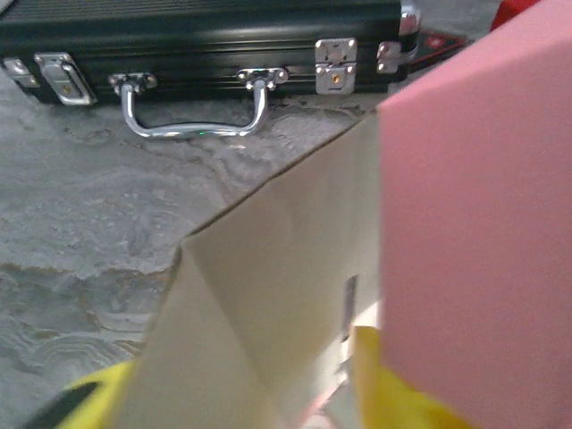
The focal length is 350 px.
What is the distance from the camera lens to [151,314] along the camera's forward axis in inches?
7.20

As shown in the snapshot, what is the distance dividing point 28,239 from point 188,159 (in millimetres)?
110

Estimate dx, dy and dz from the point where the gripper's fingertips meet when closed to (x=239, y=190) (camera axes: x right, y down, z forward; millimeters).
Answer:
(-33, -50, 131)

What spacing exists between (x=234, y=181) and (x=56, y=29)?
15.9cm

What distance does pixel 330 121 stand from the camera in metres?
0.25

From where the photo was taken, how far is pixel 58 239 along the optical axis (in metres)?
0.21

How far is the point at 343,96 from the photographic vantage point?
0.27m

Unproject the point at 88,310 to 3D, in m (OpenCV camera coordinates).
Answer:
(-0.109, 0.051, 0.187)

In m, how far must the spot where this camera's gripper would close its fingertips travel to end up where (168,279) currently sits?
0.12

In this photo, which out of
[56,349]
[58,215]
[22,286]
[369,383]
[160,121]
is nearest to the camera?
[369,383]

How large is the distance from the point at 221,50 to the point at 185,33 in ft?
0.08

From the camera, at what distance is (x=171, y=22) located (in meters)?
0.23

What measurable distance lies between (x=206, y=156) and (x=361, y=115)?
4.49 inches

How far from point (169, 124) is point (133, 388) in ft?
0.70

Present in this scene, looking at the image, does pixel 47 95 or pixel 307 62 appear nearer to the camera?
pixel 307 62

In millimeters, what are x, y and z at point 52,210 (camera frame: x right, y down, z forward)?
(-156, -3, 228)

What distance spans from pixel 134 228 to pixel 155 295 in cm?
4.9

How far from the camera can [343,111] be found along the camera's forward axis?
25.7cm

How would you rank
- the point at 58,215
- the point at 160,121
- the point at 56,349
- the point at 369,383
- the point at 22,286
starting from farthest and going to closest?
1. the point at 160,121
2. the point at 58,215
3. the point at 22,286
4. the point at 56,349
5. the point at 369,383

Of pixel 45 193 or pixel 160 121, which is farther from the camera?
pixel 160 121

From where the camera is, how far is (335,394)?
15.5 centimetres

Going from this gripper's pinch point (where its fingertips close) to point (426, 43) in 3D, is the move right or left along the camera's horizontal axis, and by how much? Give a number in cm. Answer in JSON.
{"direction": "right", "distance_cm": 11.0}

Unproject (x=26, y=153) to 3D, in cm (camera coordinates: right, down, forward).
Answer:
(-19.8, -4.6, 26.0)

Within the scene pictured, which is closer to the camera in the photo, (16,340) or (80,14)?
(16,340)

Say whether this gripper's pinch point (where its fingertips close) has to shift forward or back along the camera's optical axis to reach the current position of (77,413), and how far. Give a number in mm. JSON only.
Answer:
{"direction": "back", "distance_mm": 37}

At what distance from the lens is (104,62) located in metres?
0.24

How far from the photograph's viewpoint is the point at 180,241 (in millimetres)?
206
